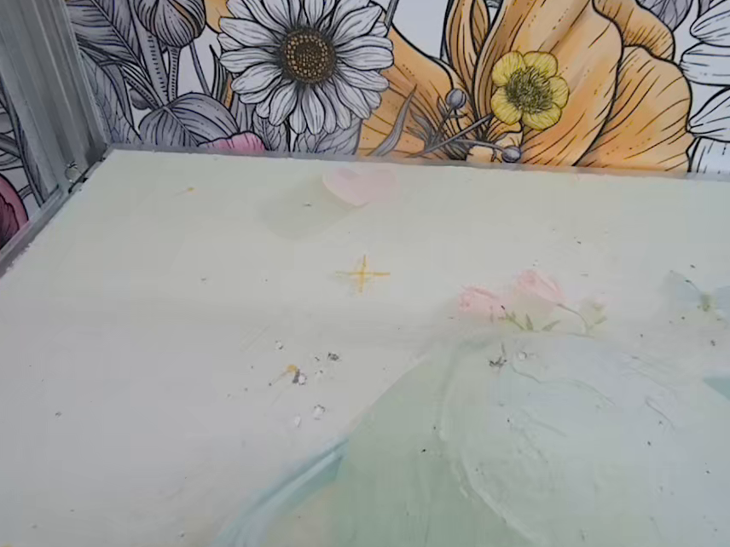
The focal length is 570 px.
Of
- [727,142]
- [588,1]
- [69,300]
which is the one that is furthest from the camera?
[727,142]

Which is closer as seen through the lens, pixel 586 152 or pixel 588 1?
pixel 588 1

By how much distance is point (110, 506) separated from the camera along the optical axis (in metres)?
0.238

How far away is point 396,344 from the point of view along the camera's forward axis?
0.298m

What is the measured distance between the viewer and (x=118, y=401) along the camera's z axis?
278 millimetres

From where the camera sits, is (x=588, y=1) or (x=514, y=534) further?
(x=588, y=1)

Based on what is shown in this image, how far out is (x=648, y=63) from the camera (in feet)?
1.321

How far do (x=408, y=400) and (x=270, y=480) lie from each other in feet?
0.228

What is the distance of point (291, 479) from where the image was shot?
0.792 ft

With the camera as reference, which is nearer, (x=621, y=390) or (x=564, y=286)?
(x=621, y=390)

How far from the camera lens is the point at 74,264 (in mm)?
356

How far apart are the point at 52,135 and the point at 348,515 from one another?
37.9cm

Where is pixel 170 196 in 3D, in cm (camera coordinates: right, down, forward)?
(-12.9, -4.9, 40.0)

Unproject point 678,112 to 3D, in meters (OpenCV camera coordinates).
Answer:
(0.240, -0.115, 0.420)

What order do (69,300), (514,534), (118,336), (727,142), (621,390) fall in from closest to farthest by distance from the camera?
(514,534), (621,390), (118,336), (69,300), (727,142)

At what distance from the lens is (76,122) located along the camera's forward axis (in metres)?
0.472

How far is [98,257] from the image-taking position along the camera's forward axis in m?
0.360

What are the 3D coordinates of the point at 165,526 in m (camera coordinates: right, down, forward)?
(-0.076, 0.092, 0.229)

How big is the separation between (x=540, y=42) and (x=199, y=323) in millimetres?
296

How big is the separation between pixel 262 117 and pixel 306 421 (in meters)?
0.279

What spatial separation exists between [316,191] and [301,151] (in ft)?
0.301

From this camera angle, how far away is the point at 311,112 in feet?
1.515

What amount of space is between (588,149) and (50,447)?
0.402 metres
